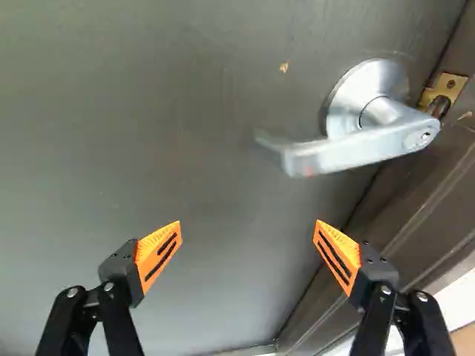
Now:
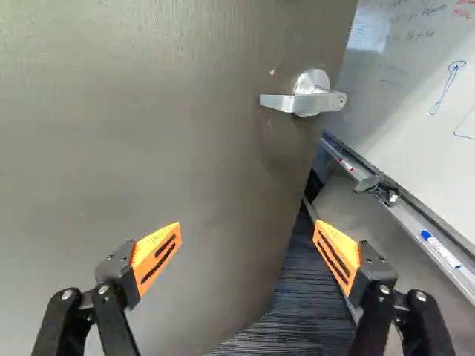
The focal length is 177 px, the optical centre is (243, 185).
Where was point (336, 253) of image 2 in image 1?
on the gripper
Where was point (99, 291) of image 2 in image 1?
on the gripper
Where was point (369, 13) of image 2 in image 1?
out of view
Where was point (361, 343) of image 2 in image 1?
on the gripper
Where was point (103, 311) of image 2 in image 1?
on the gripper
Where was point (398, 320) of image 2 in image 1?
on the gripper
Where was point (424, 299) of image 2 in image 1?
on the gripper
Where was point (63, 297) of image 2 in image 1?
on the gripper
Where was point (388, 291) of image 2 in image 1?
on the gripper
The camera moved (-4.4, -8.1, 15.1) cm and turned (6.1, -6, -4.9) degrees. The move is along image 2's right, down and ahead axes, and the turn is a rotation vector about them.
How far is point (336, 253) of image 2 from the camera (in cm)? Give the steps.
Same point in image 1: it moves with the camera, so can't triangulate
Estimated depth ~ 13.8 cm
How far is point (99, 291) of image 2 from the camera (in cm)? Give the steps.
Same point in image 1: it moves with the camera, so can't triangulate
Estimated depth ~ 9.9 cm
